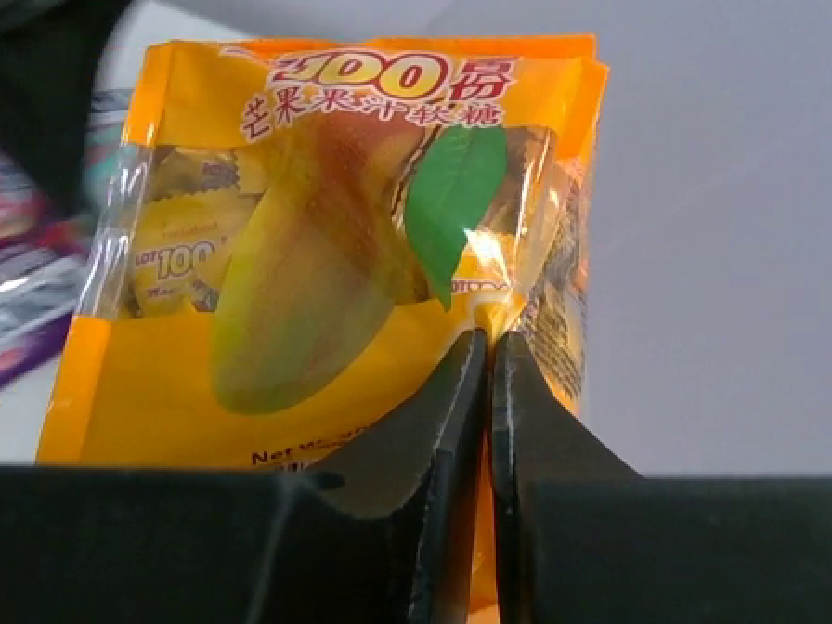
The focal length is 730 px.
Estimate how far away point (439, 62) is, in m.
0.173
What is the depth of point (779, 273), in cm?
60.9
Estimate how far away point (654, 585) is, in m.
0.031
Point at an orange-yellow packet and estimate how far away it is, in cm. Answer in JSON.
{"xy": [329, 207], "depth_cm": 15.7}
